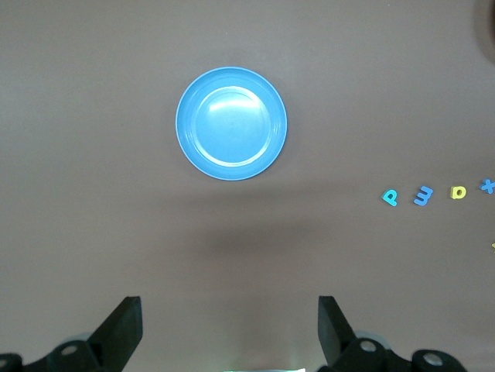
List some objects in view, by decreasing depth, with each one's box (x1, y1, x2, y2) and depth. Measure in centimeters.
1. cyan letter p: [381, 189, 398, 207]; 57.3 cm
2. blue plate: [176, 67, 287, 181]; 54.7 cm

